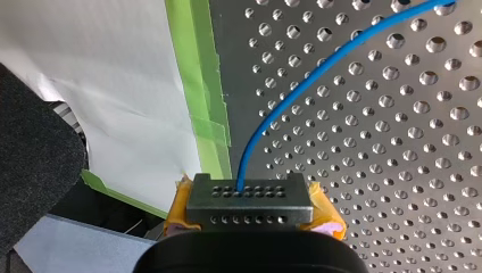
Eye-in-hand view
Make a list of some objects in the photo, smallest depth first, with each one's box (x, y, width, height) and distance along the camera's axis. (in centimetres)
perforated metal plate: [211, 0, 271, 273], 22.8 cm
green masking tape: [82, 0, 150, 218], 25.3 cm
white paper sheet: [0, 0, 200, 210], 34.9 cm
black fabric chair: [0, 64, 84, 193], 49.7 cm

